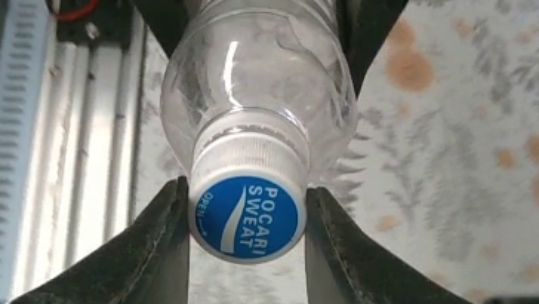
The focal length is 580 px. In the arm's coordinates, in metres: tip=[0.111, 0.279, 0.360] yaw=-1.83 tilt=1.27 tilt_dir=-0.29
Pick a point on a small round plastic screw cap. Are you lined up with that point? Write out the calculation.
Small round plastic screw cap: at (250, 211)
Spot straight below the gripper: (250, 197)
Offset right in the image ≈ 0.000 m
Offset up in the image ≈ -0.006 m
Image right, in the arm's axes = (cos(yaw), sin(yaw)) = (cos(-1.83), sin(-1.83)) = (-0.256, -0.967)
Image up, in the arm's axes = (-sin(yaw), cos(yaw)) = (0.967, -0.256)
Move = offset right * image right + offset up * image up = 0.000 * (-0.256, -0.967) + (-0.006) * (0.967, -0.256) = (-0.006, 0.002) m
New position = tip + move = (0.111, 0.279) + (-0.006, 0.002) = (0.105, 0.281) m
Distance to move = sqrt((-0.006)^2 + 0.002^2) = 0.006 m
Lined up (within 0.02 m)? 0.006 < 0.02, so yes
